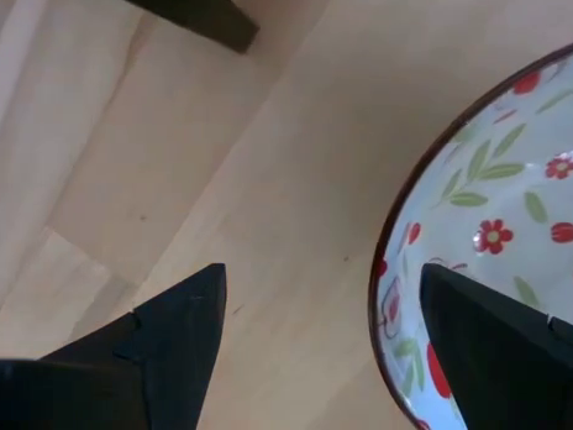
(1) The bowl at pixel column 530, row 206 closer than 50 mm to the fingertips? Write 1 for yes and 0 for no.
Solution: 0
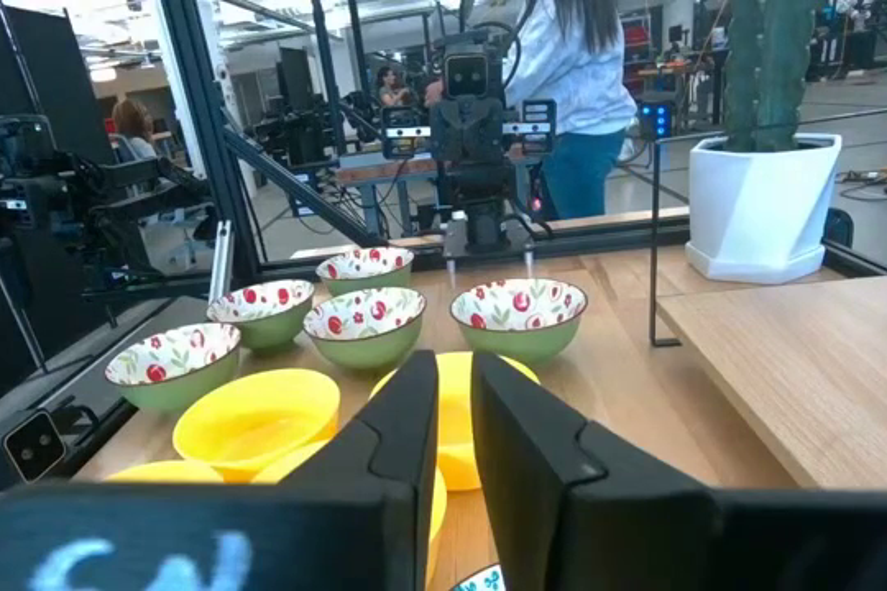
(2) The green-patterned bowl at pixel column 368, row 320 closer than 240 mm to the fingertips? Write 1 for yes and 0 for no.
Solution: 0
